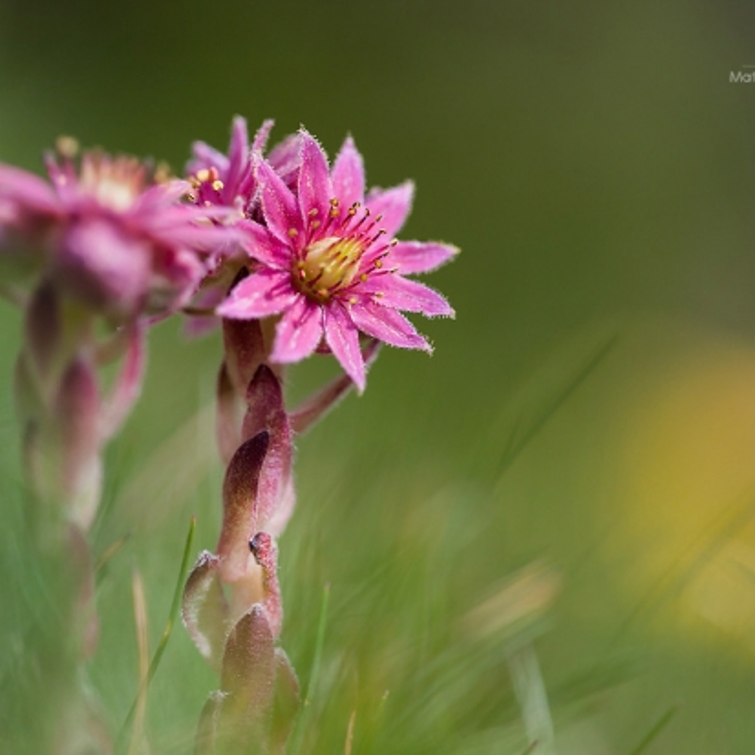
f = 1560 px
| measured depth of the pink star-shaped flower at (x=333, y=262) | 6in |
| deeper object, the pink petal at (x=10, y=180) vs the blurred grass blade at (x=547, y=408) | The blurred grass blade |
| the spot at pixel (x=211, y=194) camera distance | 5in |
